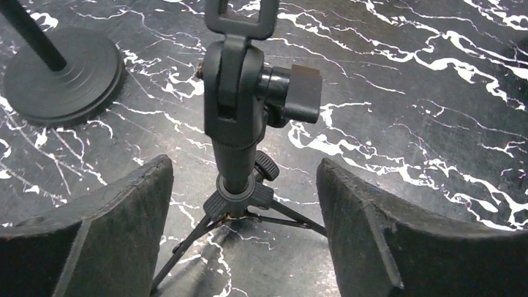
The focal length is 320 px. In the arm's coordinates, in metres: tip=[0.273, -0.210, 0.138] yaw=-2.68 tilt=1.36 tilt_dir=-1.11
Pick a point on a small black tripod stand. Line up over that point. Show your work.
Small black tripod stand: at (259, 96)
Where the gripper would land: (243, 162)
Offset right in the image: about 0.004 m
Offset up in the image: about -0.004 m
Image right, in the arm's axes = (cos(yaw), sin(yaw)) = (cos(-2.68), sin(-2.68)) = (-0.895, -0.445)
Image up, in the arm's axes = (-sin(yaw), cos(yaw)) = (0.445, -0.895)
Move = offset right * image right + offset up * image up = 0.004 * (-0.895, -0.445) + (-0.004) * (0.445, -0.895) = (-0.005, 0.002) m
Target = tip + move = (0.273, -0.210) + (-0.005, 0.002) = (0.268, -0.208) m
Length of the move = sqrt((-0.005)^2 + 0.002^2) = 0.005 m
Lined up to begin with (within 0.02 m)? 0.005 < 0.02, so yes
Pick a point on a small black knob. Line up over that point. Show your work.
Small black knob: at (266, 167)
Where the gripper would land: (243, 162)
Offset right in the image: about 0.014 m
Offset up in the image: about 0.013 m
Image right, in the arm's axes = (cos(yaw), sin(yaw)) = (cos(-2.68), sin(-2.68)) = (-0.895, -0.445)
Image up, in the arm's axes = (-sin(yaw), cos(yaw)) = (0.445, -0.895)
Move = offset right * image right + offset up * image up = 0.014 * (-0.895, -0.445) + 0.013 * (0.445, -0.895) = (-0.007, -0.018) m
Target = tip + move = (0.273, -0.210) + (-0.007, -0.018) = (0.266, -0.228) m
Length of the move = sqrt((-0.007)^2 + (-0.018)^2) = 0.019 m
Lined up to begin with (within 0.02 m)? 0.019 < 0.02, so yes
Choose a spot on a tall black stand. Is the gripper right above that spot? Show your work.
Tall black stand: at (66, 70)
Where the gripper would land: (243, 162)
Offset right in the image: about -0.169 m
Offset up in the image: about 0.131 m
Image right, in the arm's axes = (cos(yaw), sin(yaw)) = (cos(-2.68), sin(-2.68)) = (-0.895, -0.445)
Image up, in the arm's axes = (-sin(yaw), cos(yaw)) = (0.445, -0.895)
Move = offset right * image right + offset up * image up = -0.169 * (-0.895, -0.445) + 0.131 * (0.445, -0.895) = (0.210, -0.042) m
Target = tip + move = (0.273, -0.210) + (0.210, -0.042) = (0.483, -0.252) m
Length of the move = sqrt(0.210^2 + (-0.042)^2) = 0.214 m
Lined up (within 0.02 m)? 0.214 >= 0.02, so no
